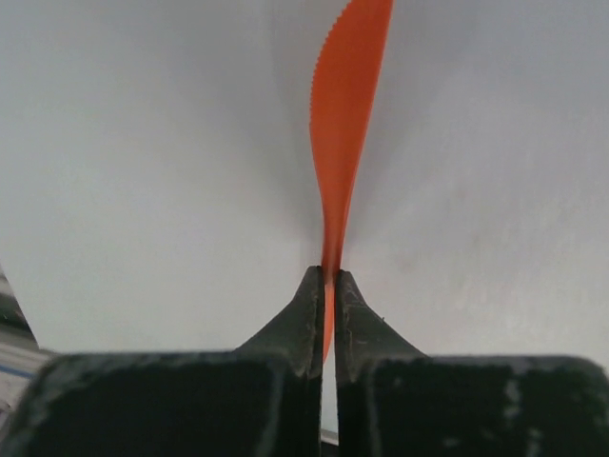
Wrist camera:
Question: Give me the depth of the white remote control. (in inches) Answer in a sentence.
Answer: The camera can't see the white remote control from here.

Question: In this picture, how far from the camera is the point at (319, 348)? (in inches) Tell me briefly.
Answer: Maybe 3.1 inches.

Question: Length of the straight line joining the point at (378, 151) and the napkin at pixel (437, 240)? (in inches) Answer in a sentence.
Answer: I'd need a view that shows the napkin, and this one doesn't.

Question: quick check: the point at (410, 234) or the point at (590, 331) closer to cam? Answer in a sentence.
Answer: It's the point at (410, 234).

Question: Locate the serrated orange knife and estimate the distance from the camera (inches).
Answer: (346, 115), 4.0 inches

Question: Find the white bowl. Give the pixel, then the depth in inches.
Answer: I don't see the white bowl anywhere in the frame.

